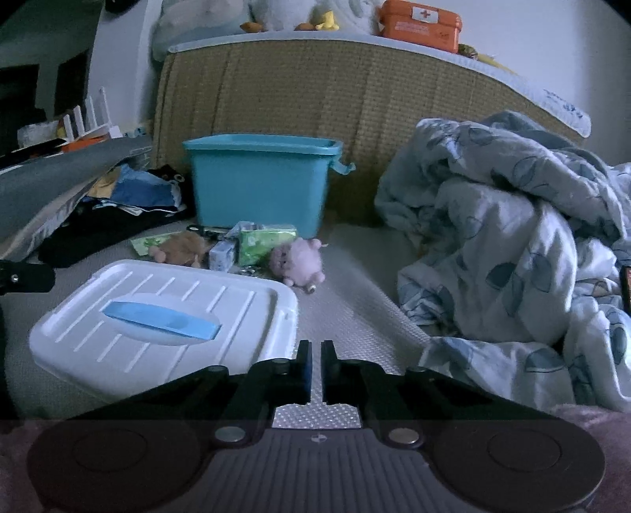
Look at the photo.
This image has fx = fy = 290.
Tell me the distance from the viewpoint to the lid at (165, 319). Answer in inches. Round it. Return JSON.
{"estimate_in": 10}
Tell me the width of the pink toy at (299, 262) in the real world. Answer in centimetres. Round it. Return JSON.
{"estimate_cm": 6}
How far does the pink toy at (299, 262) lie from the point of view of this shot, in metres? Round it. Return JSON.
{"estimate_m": 0.34}
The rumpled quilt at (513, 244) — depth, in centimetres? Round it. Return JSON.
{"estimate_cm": 24}
